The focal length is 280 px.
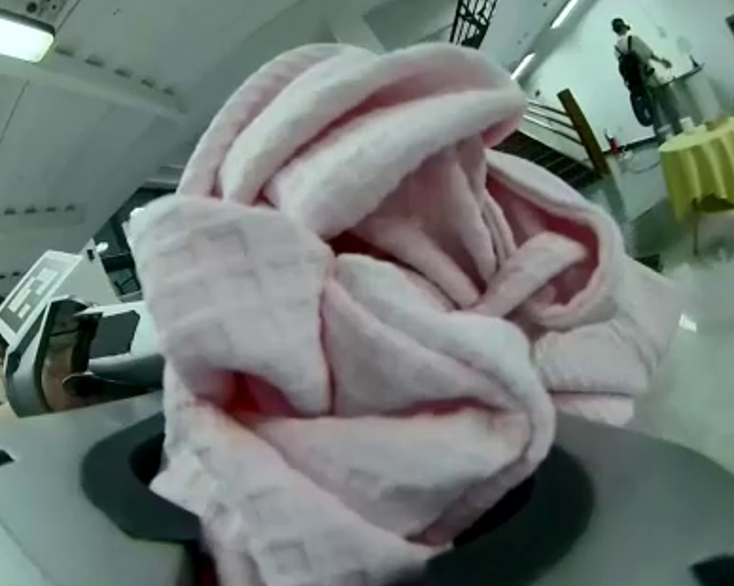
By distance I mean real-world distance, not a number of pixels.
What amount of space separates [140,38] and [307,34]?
1143mm

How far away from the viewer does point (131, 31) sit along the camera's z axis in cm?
88.6

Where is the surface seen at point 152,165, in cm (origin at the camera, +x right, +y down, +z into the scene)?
(-197.8, -113.6, 203.1)

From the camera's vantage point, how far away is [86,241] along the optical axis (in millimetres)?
2472

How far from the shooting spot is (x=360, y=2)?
138.1 centimetres

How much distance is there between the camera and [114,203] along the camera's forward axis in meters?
2.210

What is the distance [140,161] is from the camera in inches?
78.15

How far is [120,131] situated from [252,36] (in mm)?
1345

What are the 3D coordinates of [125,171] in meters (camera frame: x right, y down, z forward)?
(-2.308, -1.112, 2.012)

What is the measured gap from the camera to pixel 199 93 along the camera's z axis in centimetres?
170.3

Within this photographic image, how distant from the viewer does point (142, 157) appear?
6.442 ft

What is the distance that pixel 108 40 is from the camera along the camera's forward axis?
839 millimetres

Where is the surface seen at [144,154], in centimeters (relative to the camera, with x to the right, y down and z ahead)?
(-202.2, -122.3, 194.7)

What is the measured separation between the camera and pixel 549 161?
353.2cm
